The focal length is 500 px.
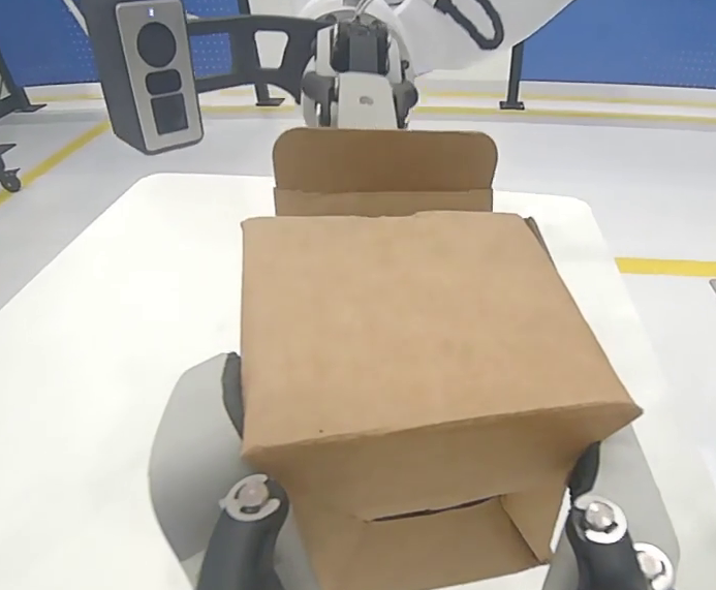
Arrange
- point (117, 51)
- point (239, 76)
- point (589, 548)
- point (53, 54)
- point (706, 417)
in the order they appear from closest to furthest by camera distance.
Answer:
point (589, 548), point (117, 51), point (239, 76), point (706, 417), point (53, 54)

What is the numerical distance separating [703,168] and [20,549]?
2.736m

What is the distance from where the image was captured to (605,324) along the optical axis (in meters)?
0.439

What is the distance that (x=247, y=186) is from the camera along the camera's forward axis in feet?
2.293

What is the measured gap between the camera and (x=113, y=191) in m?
2.365

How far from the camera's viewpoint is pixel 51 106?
351.1cm

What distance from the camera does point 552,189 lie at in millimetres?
2149

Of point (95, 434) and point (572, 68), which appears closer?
point (95, 434)

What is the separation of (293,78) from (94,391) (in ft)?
0.888

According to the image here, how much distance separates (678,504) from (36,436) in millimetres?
446

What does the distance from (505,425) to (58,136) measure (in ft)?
11.333

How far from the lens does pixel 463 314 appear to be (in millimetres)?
113

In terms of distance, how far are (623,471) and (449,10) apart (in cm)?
25.8

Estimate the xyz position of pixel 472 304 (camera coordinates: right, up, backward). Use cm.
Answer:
(2.7, -0.2, -11.6)

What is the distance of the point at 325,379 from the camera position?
0.099m

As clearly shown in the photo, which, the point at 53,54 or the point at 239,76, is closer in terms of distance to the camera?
the point at 239,76

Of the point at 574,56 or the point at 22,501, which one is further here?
the point at 574,56

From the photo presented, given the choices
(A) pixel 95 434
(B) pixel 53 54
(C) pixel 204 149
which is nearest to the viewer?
(A) pixel 95 434

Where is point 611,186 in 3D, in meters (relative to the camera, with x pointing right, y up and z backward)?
(1.096, 0.482, -2.134)

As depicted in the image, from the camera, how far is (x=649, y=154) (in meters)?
2.387

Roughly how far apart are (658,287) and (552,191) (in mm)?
757

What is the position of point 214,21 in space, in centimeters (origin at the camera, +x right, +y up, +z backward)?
(-7.0, 13.5, -28.3)

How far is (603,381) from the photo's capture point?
0.313ft
